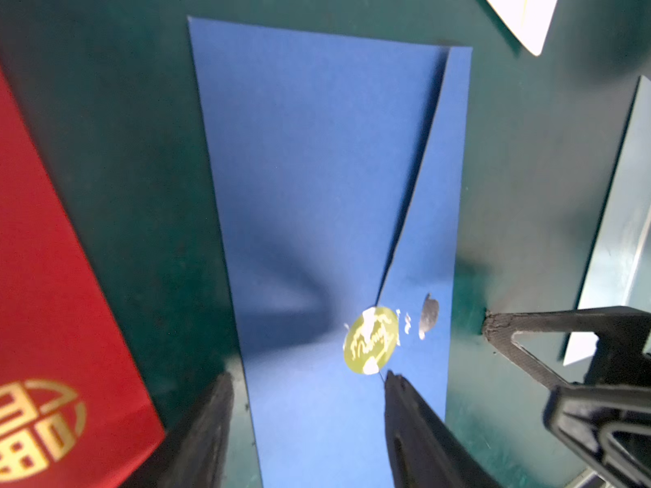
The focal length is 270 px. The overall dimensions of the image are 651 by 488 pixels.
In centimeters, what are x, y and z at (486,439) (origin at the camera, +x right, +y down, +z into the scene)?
(11.7, 13.4, 21.1)

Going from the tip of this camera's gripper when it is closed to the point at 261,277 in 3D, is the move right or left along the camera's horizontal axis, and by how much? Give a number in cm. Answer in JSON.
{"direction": "left", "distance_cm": 1.7}

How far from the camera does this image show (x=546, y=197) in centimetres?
17.7

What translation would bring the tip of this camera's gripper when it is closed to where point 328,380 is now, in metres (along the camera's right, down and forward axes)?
(0.006, 0.007, 0.022)

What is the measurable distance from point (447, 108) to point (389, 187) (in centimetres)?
4.2

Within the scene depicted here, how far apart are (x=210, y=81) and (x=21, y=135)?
0.044m

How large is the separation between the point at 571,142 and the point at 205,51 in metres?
0.216

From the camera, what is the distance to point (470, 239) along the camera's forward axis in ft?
0.485

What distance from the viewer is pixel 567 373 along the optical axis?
264mm

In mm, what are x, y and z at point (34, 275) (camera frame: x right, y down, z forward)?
(-71, 7, 63)

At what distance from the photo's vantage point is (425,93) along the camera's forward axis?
0.365ft

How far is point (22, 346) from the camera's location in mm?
65

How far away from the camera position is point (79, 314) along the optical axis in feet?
0.227

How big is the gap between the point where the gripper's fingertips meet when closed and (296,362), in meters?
0.014

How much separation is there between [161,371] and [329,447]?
8.6cm

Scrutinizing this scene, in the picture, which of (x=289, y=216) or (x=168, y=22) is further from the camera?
(x=289, y=216)

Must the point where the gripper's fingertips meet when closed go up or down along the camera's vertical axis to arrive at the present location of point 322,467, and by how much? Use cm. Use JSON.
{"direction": "down", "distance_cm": 4.9}

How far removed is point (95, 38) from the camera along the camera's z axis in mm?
59

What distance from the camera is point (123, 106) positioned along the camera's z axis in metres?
0.064

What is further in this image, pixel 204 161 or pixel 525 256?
pixel 525 256

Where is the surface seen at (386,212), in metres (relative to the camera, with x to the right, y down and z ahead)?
(0.025, -0.012, 0.114)

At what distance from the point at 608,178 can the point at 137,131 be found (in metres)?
0.304

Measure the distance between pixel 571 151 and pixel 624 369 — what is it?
11.9 cm

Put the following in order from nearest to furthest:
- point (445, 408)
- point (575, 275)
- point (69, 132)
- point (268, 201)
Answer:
1. point (69, 132)
2. point (268, 201)
3. point (445, 408)
4. point (575, 275)

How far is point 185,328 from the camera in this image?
3.30 inches

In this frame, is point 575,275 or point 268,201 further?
point 575,275

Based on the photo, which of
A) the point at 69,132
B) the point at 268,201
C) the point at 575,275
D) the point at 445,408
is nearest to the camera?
the point at 69,132
